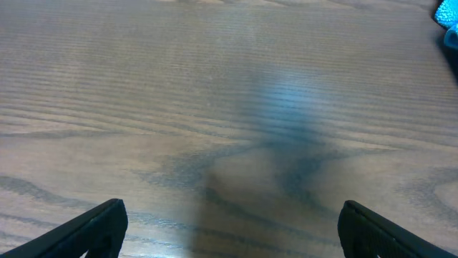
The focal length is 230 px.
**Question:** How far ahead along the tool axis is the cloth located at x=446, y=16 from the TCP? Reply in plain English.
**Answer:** Around 221 mm to go.

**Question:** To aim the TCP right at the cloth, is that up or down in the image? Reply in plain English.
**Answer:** Move up in the image.

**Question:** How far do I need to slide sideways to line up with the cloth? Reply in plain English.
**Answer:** From here, 244 mm to the right.

